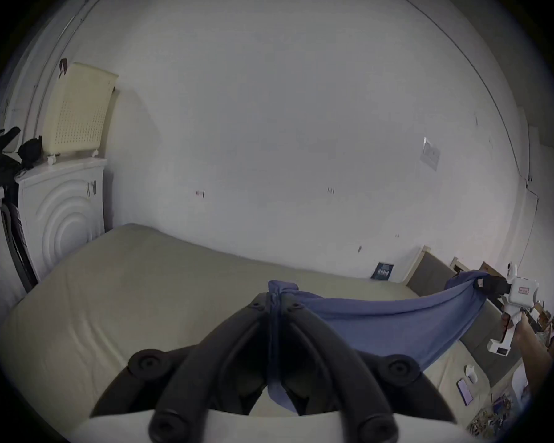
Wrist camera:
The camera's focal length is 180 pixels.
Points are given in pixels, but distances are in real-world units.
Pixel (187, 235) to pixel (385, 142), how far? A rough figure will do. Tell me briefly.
About 123 cm.
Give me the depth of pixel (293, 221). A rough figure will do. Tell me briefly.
Close to 90 cm.
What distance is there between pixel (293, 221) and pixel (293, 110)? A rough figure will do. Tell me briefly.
It comes to 56 cm.
